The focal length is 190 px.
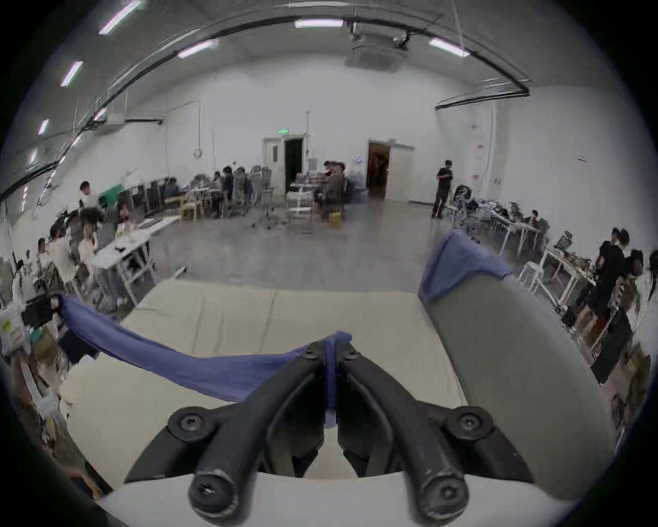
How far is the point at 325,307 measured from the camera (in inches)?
43.41

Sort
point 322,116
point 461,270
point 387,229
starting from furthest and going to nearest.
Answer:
point 322,116
point 387,229
point 461,270

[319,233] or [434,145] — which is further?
[434,145]

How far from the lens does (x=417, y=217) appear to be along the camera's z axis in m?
5.023

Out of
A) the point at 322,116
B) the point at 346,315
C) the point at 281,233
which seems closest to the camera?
the point at 346,315

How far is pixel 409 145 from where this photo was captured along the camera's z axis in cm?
554.8

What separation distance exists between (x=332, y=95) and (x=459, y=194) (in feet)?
16.800

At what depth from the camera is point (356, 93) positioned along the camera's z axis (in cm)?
469.1

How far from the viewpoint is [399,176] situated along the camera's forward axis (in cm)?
614.8

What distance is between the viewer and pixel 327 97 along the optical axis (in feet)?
15.702

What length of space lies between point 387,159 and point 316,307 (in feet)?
21.252

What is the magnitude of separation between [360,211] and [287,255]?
9.706 feet

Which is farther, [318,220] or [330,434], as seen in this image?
[318,220]

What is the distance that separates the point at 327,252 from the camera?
113.80 inches

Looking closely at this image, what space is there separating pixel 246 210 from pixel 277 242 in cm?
218.2

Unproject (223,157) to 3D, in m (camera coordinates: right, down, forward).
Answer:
(-3.787, -3.786, 5.668)

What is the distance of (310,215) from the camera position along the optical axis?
398.7 centimetres

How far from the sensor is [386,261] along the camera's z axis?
270.8cm

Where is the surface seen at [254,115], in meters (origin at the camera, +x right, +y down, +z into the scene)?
(-2.482, -4.972, 4.986)

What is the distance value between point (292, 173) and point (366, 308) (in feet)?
20.393

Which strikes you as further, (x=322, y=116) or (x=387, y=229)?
(x=322, y=116)

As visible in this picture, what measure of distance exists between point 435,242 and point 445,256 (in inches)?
121.37

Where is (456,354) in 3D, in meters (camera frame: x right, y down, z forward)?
(0.584, 0.415, 0.704)
